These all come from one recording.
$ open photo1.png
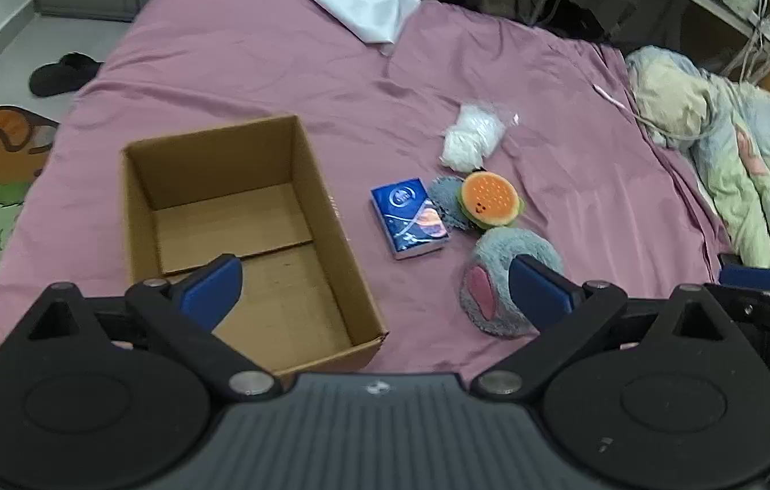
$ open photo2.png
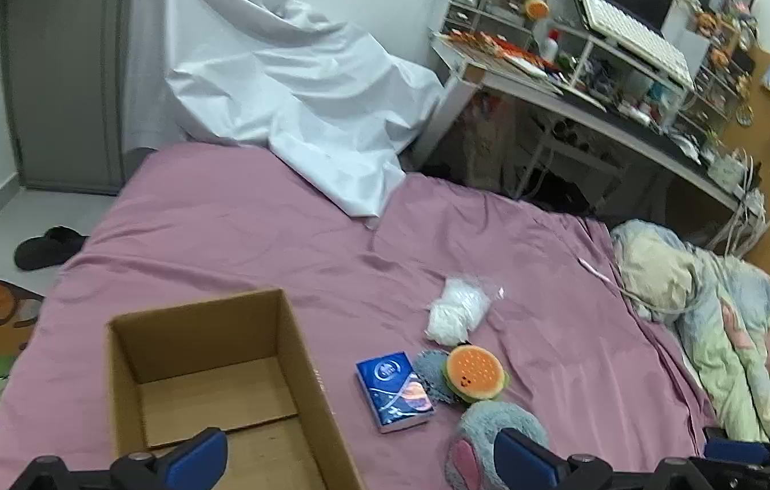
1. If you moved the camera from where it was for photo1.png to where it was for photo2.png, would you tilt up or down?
up
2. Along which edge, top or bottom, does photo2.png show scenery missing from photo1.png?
top
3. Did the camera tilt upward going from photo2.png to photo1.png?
no
